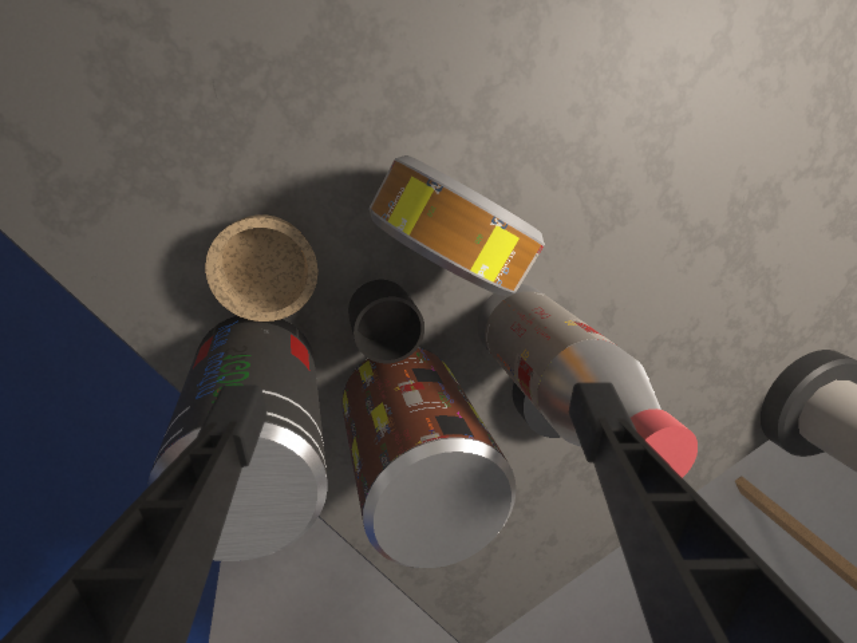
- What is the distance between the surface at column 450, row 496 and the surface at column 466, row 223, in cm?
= 12.2
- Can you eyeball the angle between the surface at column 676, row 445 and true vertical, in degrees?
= 90
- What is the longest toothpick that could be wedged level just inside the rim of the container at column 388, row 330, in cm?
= 3.5
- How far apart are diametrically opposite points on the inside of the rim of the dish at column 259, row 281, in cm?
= 4.5
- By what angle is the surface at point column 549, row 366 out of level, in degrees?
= 90
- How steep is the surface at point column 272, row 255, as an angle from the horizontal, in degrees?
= 0
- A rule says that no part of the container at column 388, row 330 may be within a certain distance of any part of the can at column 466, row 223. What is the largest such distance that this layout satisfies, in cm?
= 2.9
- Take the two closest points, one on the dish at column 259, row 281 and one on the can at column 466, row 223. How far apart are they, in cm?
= 3.6
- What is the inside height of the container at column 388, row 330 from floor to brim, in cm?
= 2.6
